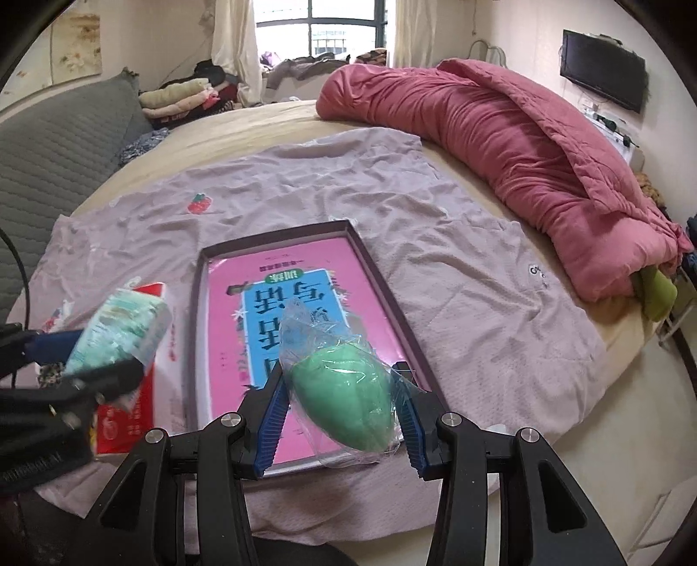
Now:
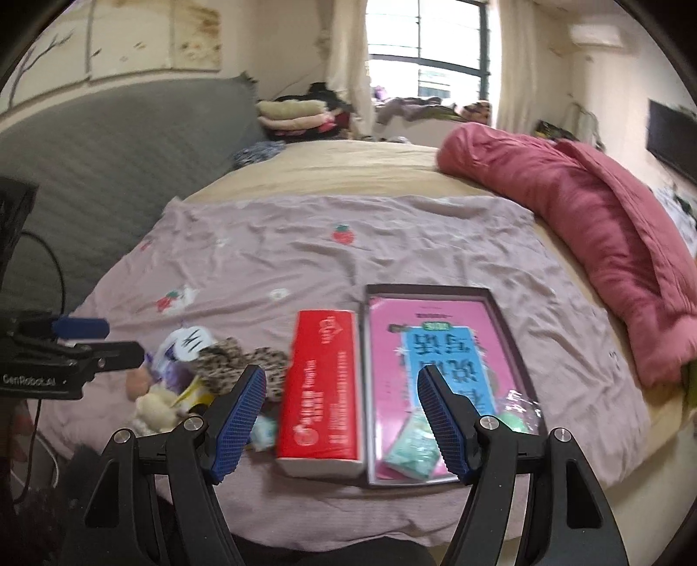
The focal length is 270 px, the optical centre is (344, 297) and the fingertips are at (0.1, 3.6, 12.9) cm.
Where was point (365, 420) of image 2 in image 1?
[193, 403]
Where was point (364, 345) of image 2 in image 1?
[196, 317]
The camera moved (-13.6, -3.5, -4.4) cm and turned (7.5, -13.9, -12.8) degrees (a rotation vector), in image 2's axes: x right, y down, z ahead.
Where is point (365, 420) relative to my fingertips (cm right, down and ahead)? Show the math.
Same point in image 1: (193, 403)
Lens distortion: too large to triangulate
Depth by eye ≈ 28.9 cm
Right of the camera ≈ 2.5 cm
Down from the camera ≈ 14.4 cm
Offset = (right, down, depth) - fingertips = (2.5, 14.4, 28.9) - (0.1, 3.6, 12.9) = (2.4, 10.8, 16.0) cm
Between the fingers? no
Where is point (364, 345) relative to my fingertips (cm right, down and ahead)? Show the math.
Same point in image 1: (196, 317)
Lens distortion: too large to triangulate
Depth by eye ≈ 37.0 cm
Right of the camera ≈ 2.9 cm
Down from the camera ≈ 6.8 cm
Offset = (right, down, depth) - fingertips = (2.9, 6.8, 37.0) - (0.1, 3.6, 12.9) = (2.8, 3.2, 24.1) cm
Between the fingers? no
